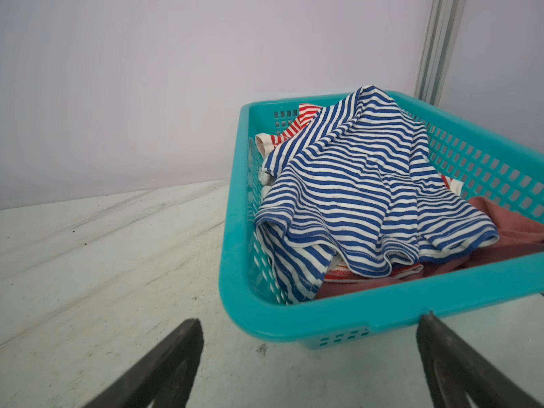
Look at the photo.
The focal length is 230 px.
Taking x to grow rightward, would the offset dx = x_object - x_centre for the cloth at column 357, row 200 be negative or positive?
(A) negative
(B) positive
B
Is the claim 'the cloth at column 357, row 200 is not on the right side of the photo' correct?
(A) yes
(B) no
B
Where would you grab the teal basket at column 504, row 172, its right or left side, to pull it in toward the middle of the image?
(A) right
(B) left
B
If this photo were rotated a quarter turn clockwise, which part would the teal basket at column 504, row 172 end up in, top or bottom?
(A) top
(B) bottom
B
